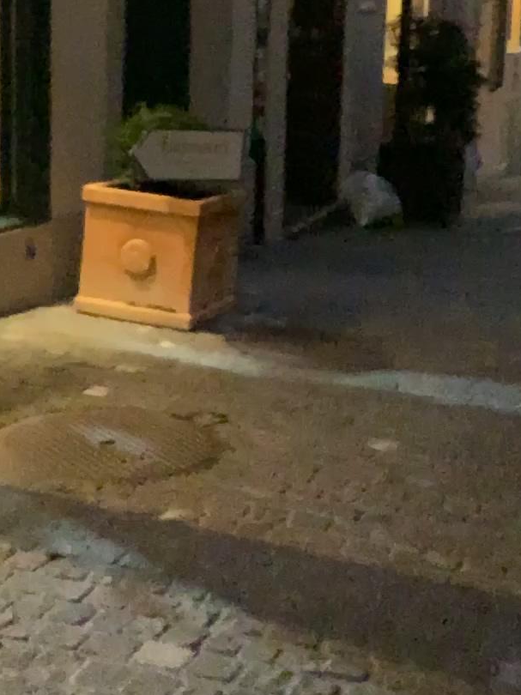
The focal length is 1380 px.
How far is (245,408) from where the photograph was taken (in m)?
4.71

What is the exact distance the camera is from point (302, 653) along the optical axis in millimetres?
3012

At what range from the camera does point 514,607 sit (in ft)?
10.7

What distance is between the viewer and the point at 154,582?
3.31 meters

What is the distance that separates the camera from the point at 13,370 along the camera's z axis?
495 cm

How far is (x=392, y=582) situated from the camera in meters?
3.38

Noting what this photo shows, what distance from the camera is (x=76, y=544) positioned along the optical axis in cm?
349
